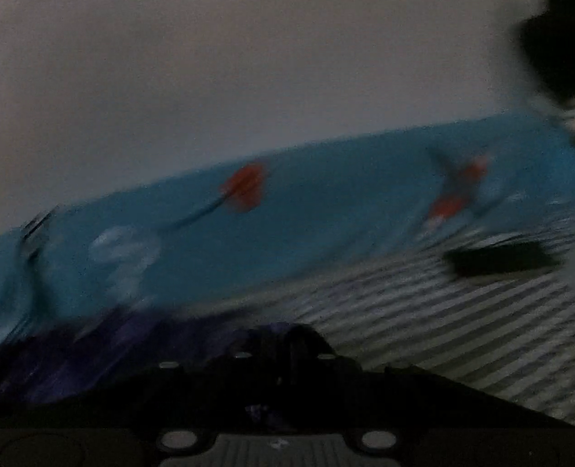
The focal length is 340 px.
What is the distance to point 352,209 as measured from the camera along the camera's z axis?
43.4cm

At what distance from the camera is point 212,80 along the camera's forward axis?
0.449 m

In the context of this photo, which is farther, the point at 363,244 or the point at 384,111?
the point at 384,111

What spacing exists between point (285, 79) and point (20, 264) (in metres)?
0.477

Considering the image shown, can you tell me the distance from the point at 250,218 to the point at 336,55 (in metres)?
0.281

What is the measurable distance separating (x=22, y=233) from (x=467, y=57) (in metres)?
0.780

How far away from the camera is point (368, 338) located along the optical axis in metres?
0.315

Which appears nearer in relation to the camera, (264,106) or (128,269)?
(128,269)

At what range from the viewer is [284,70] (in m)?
0.459

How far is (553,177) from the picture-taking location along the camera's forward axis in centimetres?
45.2

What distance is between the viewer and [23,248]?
38.8 cm

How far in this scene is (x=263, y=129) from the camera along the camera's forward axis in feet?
1.568

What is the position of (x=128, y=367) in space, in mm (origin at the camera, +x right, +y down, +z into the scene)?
(-163, 135, 301)

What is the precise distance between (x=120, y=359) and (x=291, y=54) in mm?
460

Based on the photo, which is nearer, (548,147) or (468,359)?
(468,359)

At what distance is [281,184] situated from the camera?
1.390 ft

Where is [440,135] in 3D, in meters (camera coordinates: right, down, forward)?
(0.221, -0.146, 0.446)
